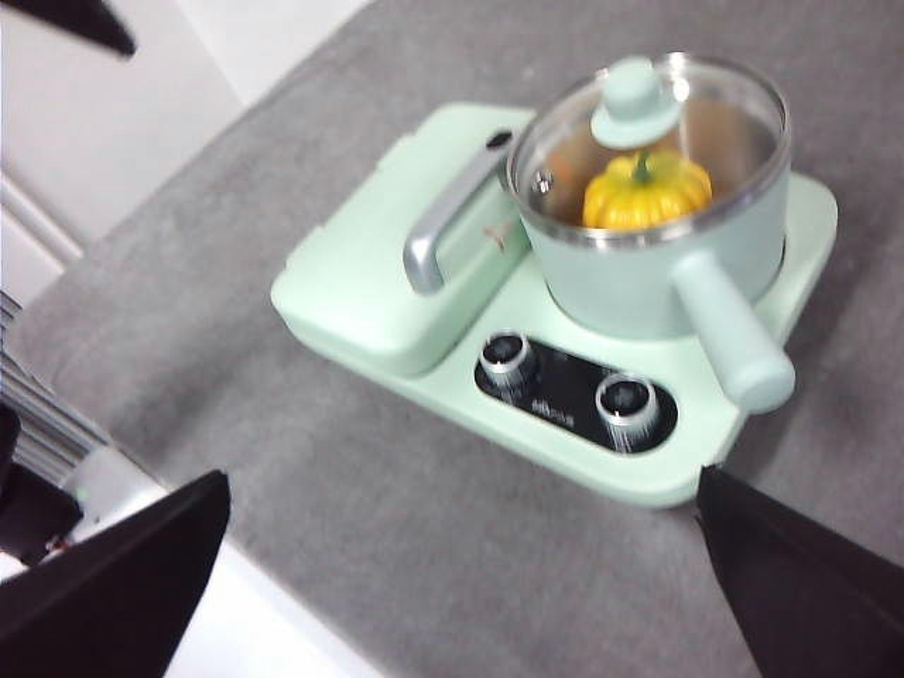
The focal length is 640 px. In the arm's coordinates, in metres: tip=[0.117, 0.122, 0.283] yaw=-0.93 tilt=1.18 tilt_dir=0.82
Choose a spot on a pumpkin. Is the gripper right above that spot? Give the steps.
Pumpkin: pixel (644, 189)
Where the gripper would land: below the picture
Error right in the picture ≈ 0.060 m
Error up in the picture ≈ 0.282 m
Picture right, in the arm's axes = (cos(yaw), sin(yaw)) = (cos(-0.93), sin(-0.93)) = (0.598, -0.802)
Picture up, in the arm's axes = (-sin(yaw), cos(yaw)) = (0.802, 0.598)
Move = error right × picture right + error up × picture up = 0.060 × (0.598, -0.802) + 0.282 × (0.802, 0.598) = (0.262, 0.121) m
Goal = tip + move = (0.117, 0.122) + (0.262, 0.121) = (0.379, 0.243) m
Distance to move = √(0.262² + 0.121²) = 0.289 m
Lined up (within 0.02 m)? 0.289 ≥ 0.02, so no
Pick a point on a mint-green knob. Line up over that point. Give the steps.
Mint-green knob: pixel (639, 109)
Where the gripper would land: below the picture
Error right in the picture ≈ 0.066 m
Error up in the picture ≈ 0.269 m
Picture right, in the arm's axes = (cos(yaw), sin(yaw)) = (cos(-0.93), sin(-0.93)) = (0.598, -0.802)
Picture up, in the arm's axes = (-sin(yaw), cos(yaw)) = (0.802, 0.598)
Move = error right × picture right + error up × picture up = 0.066 × (0.598, -0.802) + 0.269 × (0.802, 0.598) = (0.255, 0.108) m
Goal = tip + move = (0.117, 0.122) + (0.255, 0.108) = (0.372, 0.230) m
Distance to move = √(0.255² + 0.108²) = 0.277 m
Lined up before the move (within 0.02 m)? 0.277 ≥ 0.02, so no
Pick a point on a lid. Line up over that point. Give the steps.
Lid: pixel (608, 163)
Where the gripper would land: below the picture
Error right in the picture ≈ 0.044 m
Error up in the picture ≈ 0.322 m
Picture right, in the arm's axes = (cos(yaw), sin(yaw)) = (cos(-0.93), sin(-0.93)) = (0.598, -0.802)
Picture up, in the arm's axes = (-sin(yaw), cos(yaw)) = (0.802, 0.598)
Move = error right × picture right + error up × picture up = 0.044 × (0.598, -0.802) + 0.322 × (0.802, 0.598) = (0.285, 0.157) m
Goal = tip + move = (0.117, 0.122) + (0.285, 0.157) = (0.402, 0.279) m
Distance to move = √(0.285² + 0.157²) = 0.325 m
Lined up before the move (within 0.02 m)? 0.325 ≥ 0.02, so no
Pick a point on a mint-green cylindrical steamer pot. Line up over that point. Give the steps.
Mint-green cylindrical steamer pot: pixel (688, 274)
Where the gripper would land: below the picture
Error right in the picture ≈ 0.068 m
Error up in the picture ≈ 0.200 m
Picture right, in the arm's axes = (cos(yaw), sin(yaw)) = (cos(-0.93), sin(-0.93)) = (0.598, -0.802)
Picture up, in the arm's axes = (-sin(yaw), cos(yaw)) = (0.802, 0.598)
Move = error right × picture right + error up × picture up = 0.068 × (0.598, -0.802) + 0.200 × (0.802, 0.598) = (0.201, 0.065) m
Goal = tip + move = (0.117, 0.122) + (0.201, 0.065) = (0.318, 0.187) m
Distance to move = √(0.201² + 0.065²) = 0.211 m
Lined up before the move (within 0.02 m)? 0.211 ≥ 0.02, so no
